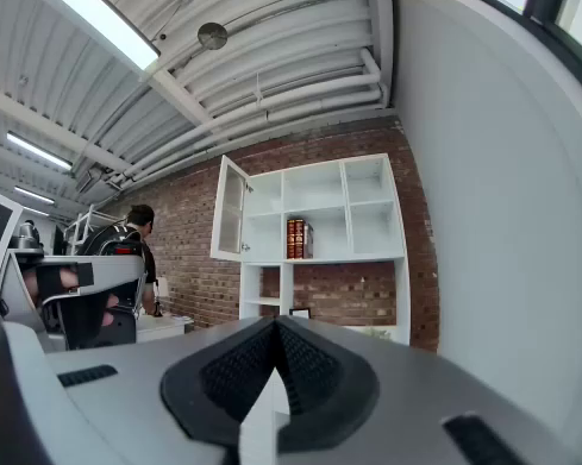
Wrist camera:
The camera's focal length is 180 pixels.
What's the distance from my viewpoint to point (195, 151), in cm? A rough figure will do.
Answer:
Point (195, 151) sits about 185 cm away.
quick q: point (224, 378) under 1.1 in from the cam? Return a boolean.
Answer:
False
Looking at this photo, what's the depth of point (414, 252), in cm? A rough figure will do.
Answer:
That's 114 cm.
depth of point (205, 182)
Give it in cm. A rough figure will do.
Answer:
The depth is 193 cm.
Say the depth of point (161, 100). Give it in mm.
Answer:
Roughly 1425 mm.
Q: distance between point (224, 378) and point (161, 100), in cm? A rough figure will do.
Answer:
Around 248 cm.
